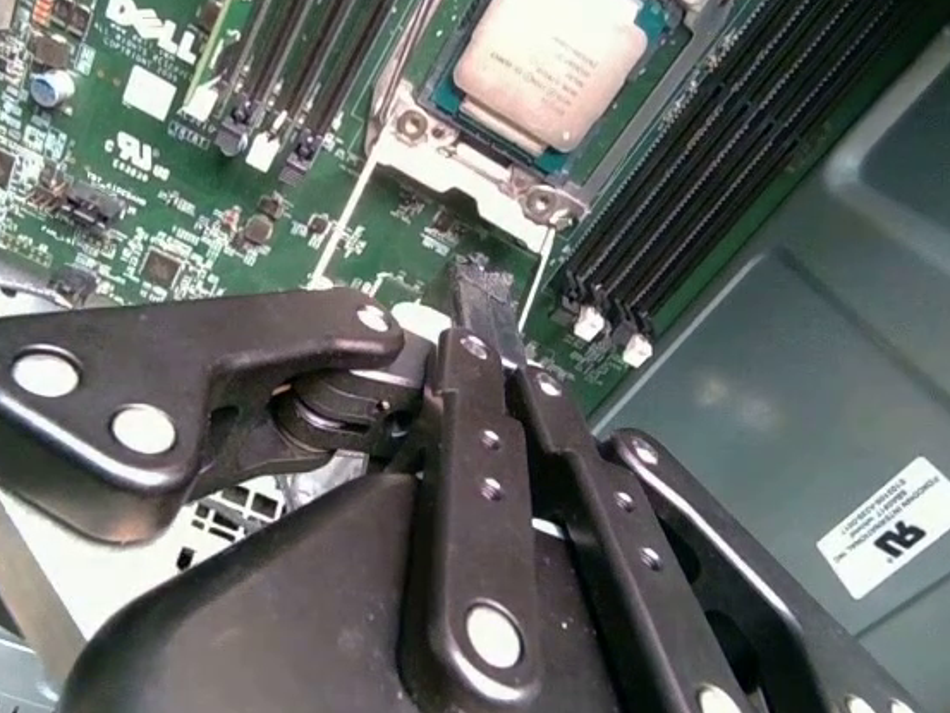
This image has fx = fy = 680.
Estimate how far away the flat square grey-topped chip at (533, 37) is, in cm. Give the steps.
Physical size ≈ 4.4 cm
Opposite edges: (484, 9), (620, 87)
Size in pixels = sqrt((620 - 484)^2 + (87 - 9)^2) = 157 px
Depth = focal length * physical size / size in pixels = 680 * 4.4 / 157 = 19.1 cm
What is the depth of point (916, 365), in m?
0.15
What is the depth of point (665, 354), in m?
0.24
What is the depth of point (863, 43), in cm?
19.0
